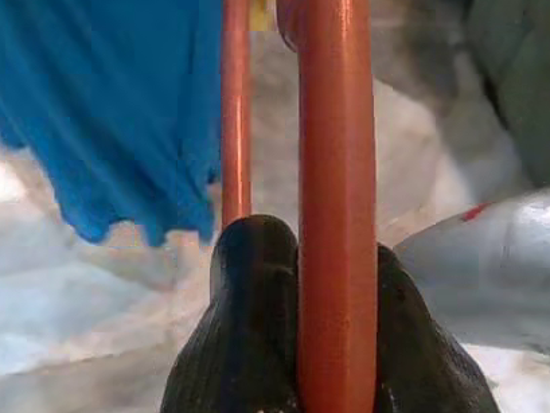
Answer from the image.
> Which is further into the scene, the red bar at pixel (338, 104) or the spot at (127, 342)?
The spot at (127, 342).
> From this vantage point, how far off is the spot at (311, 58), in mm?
63 mm.
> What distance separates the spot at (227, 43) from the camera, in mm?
140 mm.
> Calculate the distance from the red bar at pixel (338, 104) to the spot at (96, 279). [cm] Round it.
81 cm.
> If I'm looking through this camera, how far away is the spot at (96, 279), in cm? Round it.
81 cm.
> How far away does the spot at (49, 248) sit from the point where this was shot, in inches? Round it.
33 in.
